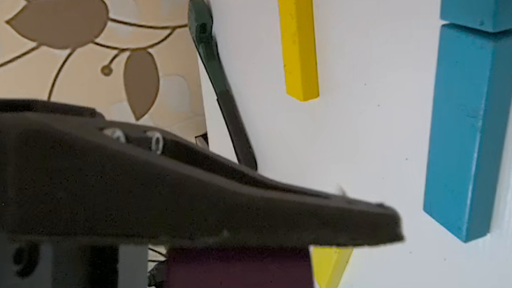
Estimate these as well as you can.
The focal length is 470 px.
From the image, estimate how long the light-blue cube at (476, 59) really is. I need it in inches.
3.4
